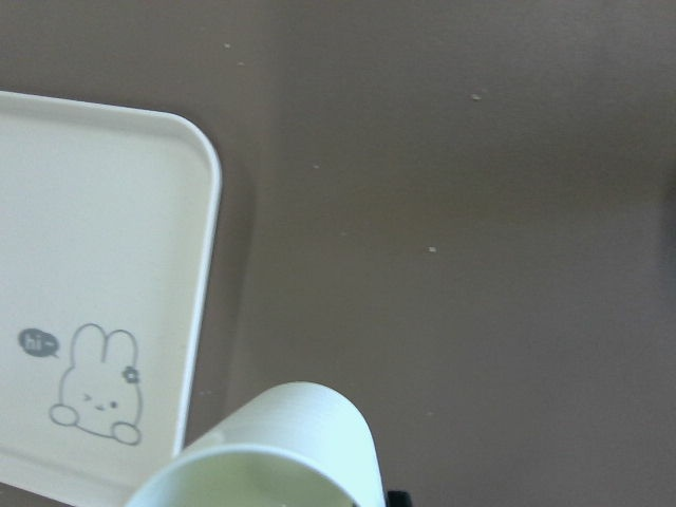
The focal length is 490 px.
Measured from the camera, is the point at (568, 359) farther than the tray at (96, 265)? No
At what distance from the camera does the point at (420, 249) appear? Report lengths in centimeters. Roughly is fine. 24 centimeters
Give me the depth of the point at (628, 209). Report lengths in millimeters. 224 millimeters
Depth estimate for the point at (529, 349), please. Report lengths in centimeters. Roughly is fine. 23 centimeters
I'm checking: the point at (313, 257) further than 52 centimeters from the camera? No
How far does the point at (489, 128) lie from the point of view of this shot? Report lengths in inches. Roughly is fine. 9 inches
